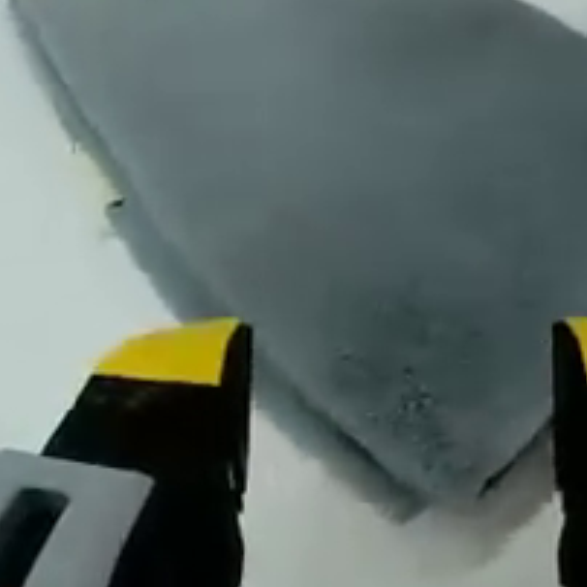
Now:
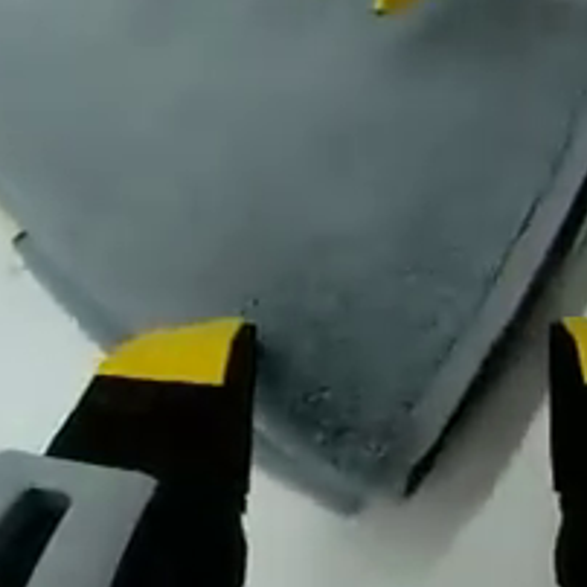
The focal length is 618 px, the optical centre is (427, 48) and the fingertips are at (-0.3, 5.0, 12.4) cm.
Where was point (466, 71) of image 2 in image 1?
[567, 134]
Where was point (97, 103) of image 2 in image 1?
[224, 96]
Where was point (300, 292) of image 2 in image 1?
[389, 305]
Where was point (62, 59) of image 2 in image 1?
[191, 46]
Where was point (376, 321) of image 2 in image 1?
[459, 343]
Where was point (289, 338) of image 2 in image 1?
[376, 345]
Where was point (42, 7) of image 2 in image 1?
out of view
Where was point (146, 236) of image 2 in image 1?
[258, 233]
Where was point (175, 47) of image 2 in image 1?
[309, 62]
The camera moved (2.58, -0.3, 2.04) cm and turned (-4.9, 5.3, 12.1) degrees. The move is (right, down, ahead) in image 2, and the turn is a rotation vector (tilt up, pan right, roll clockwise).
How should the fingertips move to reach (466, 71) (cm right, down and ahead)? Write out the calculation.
Same point in image 1: (567, 134)
Lens distortion: too large to triangulate
Estimated depth ≈ 20.6 cm
Right of the camera = (x - centre x) × depth / focal length = (466 - 427) × 20.6 / 618 = 1.3 cm
Down from the camera = (y - centre y) × depth / focal length = (71 - 48) × 20.6 / 618 = 0.8 cm
From the fingertips = (right, down, depth) - fingertips = (1.3, 0.8, 20.6) - (-0.3, 5.0, 12.4) = (1.6, -4.2, 8.2) cm
Would closing now pinch that exact spot? no
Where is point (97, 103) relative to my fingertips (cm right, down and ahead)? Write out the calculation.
Same point in image 1: (224, 96)
Lens distortion: too large to triangulate
Estimated depth ≈ 20.8 cm
Right of the camera ≈ -12.4 cm
Down from the camera ≈ 2.1 cm
From the fingertips = (right, down, depth) - fingertips = (-12.4, 2.1, 20.8) - (-0.3, 5.0, 12.4) = (-12.1, -2.9, 8.4) cm
Would closing now pinch that exact spot? no
